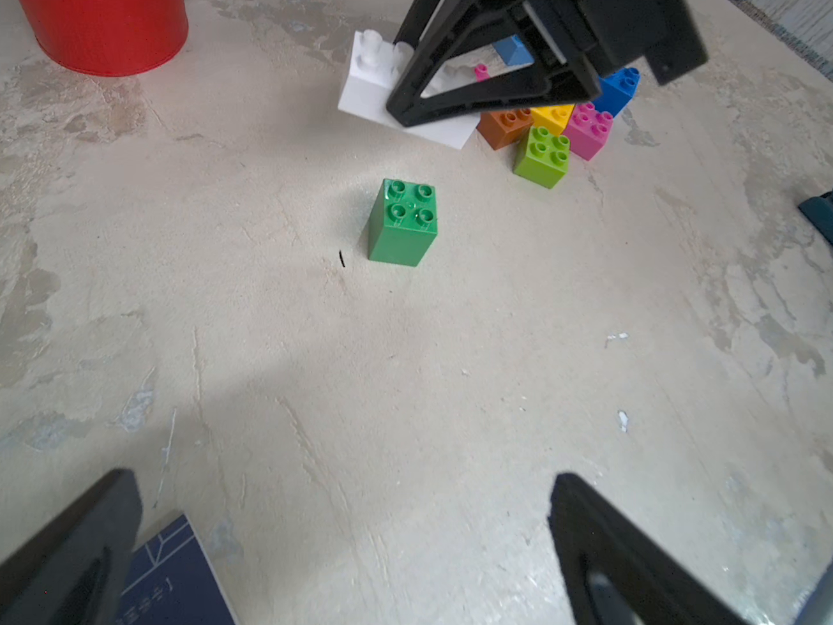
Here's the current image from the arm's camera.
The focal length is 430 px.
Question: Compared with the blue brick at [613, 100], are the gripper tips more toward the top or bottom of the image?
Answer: bottom

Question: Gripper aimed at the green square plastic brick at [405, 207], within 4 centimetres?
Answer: yes

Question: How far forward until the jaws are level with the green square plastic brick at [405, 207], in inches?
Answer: 6.4 inches

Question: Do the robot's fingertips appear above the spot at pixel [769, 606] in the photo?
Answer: yes

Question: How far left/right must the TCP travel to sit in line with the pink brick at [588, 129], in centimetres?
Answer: right by 18.5 centimetres

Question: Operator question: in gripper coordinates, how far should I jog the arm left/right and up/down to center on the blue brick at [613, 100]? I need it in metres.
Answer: right by 0.211 metres, up by 0.033 metres

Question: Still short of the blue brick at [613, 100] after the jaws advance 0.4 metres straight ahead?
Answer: no

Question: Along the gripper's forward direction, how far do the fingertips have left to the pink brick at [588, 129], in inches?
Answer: 10.9 inches

